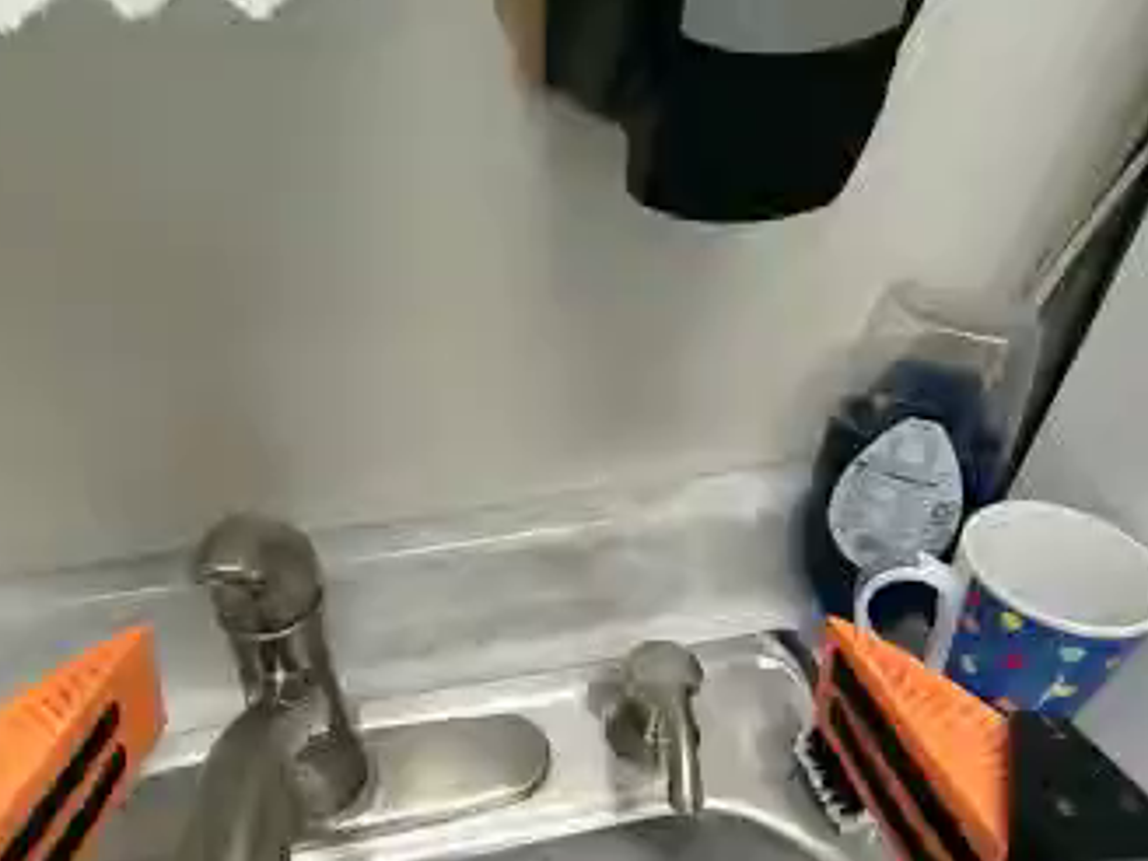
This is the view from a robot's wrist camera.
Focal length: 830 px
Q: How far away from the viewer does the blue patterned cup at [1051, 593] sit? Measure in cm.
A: Approximately 39.2 cm
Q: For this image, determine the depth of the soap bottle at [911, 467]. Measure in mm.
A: Approximately 433 mm
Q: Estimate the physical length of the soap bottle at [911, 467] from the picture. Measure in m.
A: Approximately 0.157 m
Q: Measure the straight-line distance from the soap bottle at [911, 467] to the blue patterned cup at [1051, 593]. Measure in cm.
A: Approximately 8.5 cm
